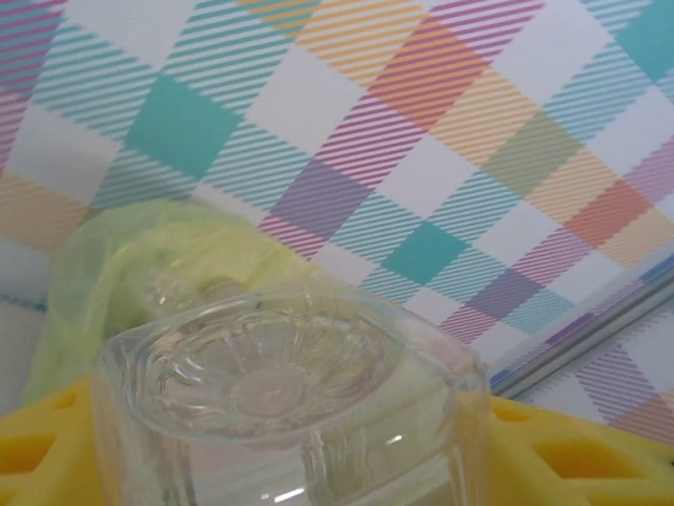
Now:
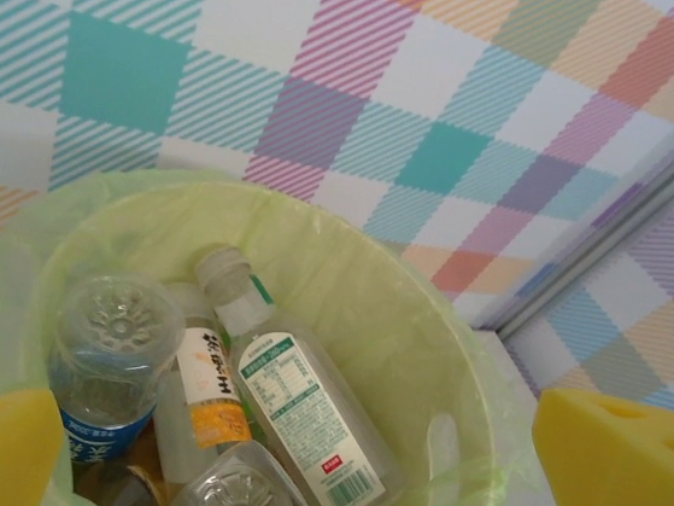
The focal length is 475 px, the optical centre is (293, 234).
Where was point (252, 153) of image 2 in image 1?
[268, 213]
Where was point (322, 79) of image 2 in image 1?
[339, 166]
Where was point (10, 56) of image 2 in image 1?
[101, 93]
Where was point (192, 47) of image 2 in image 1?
[243, 119]
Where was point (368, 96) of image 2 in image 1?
[373, 187]
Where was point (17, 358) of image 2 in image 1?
[87, 318]
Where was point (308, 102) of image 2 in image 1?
[324, 181]
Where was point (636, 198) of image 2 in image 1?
[587, 326]
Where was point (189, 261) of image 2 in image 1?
[201, 288]
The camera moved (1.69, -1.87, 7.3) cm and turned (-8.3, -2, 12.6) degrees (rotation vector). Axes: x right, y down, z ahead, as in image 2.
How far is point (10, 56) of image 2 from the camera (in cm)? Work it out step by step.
Match in image 1: (101, 93)
Lens distortion: small
With the camera's turn undone = (101, 93) rotated by (8.3, 2, -12.6) degrees = (77, 64)
Parallax in x = 77 - 10 = 67 px
Pixels from centre = 77 - 293 = -216 px
Depth = (focal length * move right - pixels from centre * move ahead) / parallax = (475 * 1.69 - (-216) * 7.3) / 67 = (802.75 - (-1576.8)) / 67 = 2379.55 / 67 = 35.5 cm
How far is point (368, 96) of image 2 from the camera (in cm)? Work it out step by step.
Match in image 1: (373, 187)
Lens distortion: small
With the camera's turn undone = (373, 187) rotated by (8.3, 2, -12.6) degrees = (372, 97)
Parallax in x = 372 - 368 = 4 px, too small to triangulate
Depth ≈ 45.2 cm
